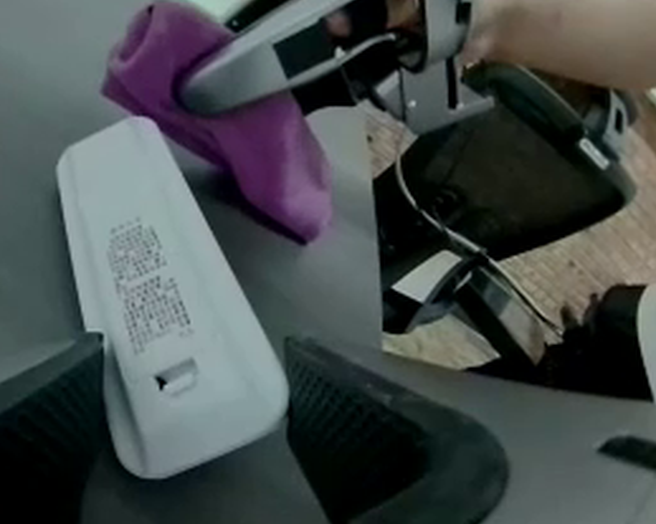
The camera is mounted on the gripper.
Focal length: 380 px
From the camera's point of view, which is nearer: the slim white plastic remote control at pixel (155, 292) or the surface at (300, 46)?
slim white plastic remote control at pixel (155, 292)
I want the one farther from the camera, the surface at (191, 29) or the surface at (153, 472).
surface at (191, 29)
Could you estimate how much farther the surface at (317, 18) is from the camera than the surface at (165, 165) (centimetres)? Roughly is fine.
4
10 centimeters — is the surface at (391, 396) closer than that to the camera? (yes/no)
yes
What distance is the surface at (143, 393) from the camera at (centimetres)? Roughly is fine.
9
